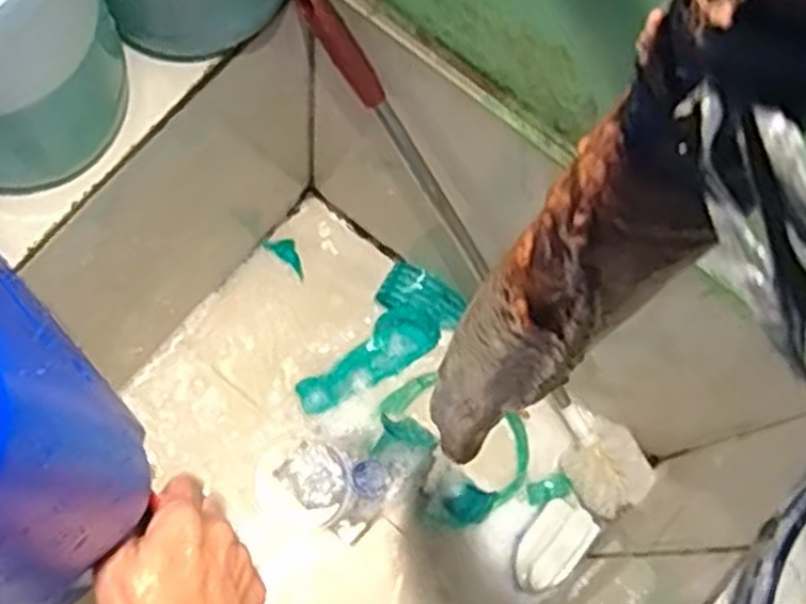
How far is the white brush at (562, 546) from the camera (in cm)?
85.2
